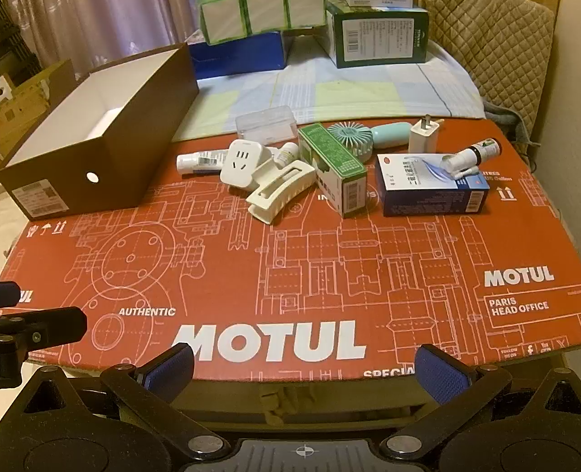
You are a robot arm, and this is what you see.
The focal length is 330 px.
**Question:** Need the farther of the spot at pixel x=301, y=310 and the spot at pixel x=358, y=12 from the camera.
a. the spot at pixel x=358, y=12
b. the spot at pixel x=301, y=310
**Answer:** a. the spot at pixel x=358, y=12

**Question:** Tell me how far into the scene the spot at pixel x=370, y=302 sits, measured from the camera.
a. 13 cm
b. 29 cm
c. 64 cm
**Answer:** b. 29 cm

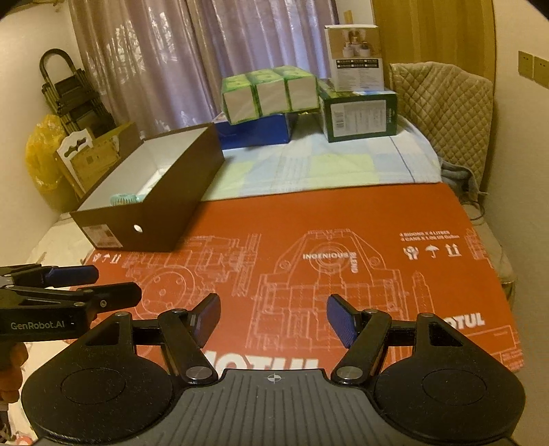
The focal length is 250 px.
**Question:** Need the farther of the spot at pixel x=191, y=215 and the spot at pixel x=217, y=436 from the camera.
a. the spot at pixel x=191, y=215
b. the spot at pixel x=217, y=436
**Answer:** a. the spot at pixel x=191, y=215

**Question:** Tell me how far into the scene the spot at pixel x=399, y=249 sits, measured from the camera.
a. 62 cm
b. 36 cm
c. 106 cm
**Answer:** b. 36 cm

